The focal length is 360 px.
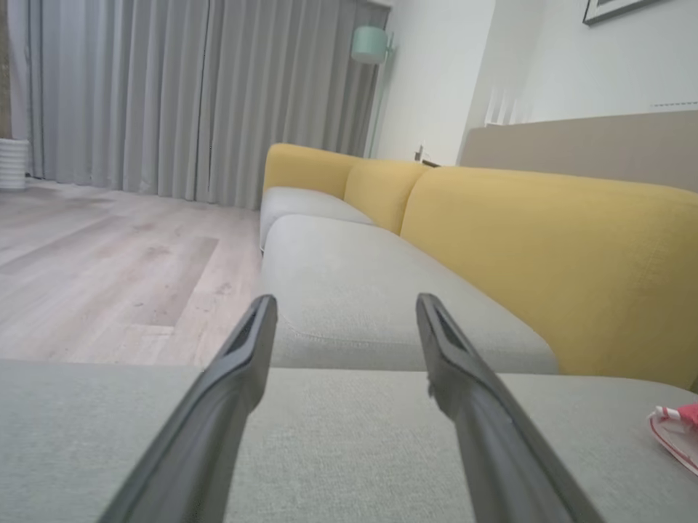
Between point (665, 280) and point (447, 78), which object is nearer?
point (665, 280)

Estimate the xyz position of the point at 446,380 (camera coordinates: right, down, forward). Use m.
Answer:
(0.021, 0.026, 0.078)

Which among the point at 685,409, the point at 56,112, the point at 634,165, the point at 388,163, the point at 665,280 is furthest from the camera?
the point at 56,112

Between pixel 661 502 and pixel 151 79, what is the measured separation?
379.6 cm

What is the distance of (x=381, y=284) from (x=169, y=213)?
2426mm

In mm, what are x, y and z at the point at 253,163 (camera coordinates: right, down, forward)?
(-908, -934, 3392)

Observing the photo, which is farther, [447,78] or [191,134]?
[191,134]

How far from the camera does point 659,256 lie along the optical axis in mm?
619

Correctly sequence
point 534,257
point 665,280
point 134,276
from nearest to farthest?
point 665,280 → point 534,257 → point 134,276

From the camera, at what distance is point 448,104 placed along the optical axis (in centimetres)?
202.7

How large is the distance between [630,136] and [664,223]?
513 mm

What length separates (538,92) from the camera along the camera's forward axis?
1.724 meters

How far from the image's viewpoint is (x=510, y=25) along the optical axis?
5.642 feet

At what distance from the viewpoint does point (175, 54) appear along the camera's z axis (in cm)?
301.7

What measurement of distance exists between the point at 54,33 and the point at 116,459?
3.910 m

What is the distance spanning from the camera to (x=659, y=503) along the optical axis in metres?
0.264

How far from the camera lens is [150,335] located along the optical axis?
1.038 m

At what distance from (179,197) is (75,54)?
4.501 feet

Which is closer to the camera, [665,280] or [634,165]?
[665,280]

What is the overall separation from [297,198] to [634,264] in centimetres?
166.5

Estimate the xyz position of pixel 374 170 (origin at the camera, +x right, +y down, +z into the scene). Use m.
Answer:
(0.147, -0.543, 2.144)

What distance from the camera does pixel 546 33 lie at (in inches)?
67.60

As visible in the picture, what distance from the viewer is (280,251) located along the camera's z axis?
0.974 meters
